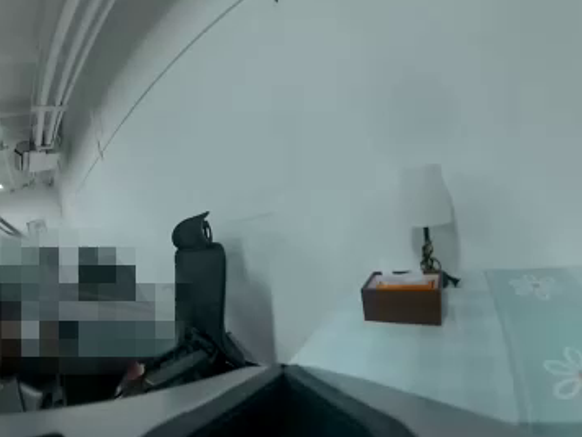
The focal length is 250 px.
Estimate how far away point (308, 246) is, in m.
1.070
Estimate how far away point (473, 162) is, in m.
0.655
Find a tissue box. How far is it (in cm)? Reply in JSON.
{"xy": [404, 297], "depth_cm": 55.6}
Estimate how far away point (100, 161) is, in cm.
210.1
